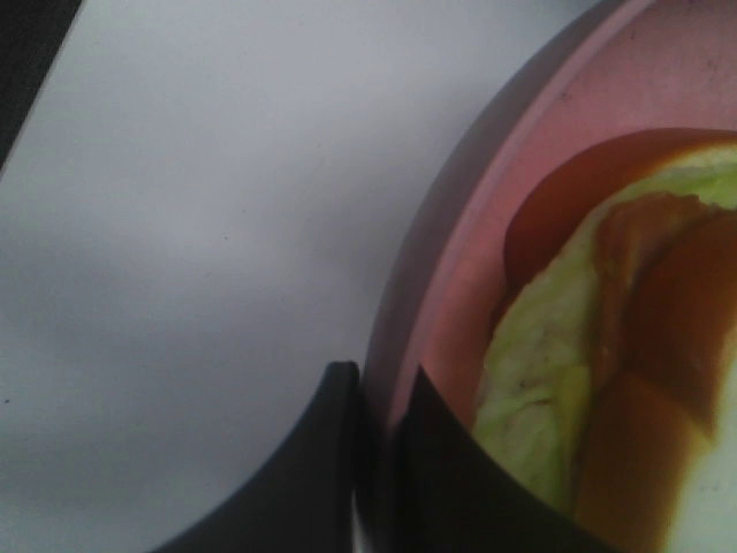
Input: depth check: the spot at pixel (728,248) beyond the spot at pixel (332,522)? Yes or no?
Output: Yes
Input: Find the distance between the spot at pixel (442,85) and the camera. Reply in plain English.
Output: It's about 237 millimetres away.
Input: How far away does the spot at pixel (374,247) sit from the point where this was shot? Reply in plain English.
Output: That's 241 millimetres.
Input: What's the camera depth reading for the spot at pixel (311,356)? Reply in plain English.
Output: 241 millimetres, roughly.
